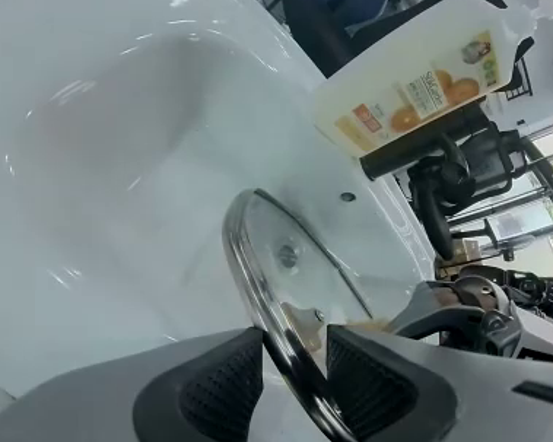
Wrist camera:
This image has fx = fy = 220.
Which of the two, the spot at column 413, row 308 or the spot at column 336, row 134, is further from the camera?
spot at column 336, row 134

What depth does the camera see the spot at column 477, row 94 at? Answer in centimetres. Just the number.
15.2

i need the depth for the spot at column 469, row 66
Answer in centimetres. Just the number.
13.1

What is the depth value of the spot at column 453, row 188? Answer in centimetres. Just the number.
122.0

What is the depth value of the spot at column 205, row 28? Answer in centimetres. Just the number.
17.6

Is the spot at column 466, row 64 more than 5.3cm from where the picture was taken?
yes

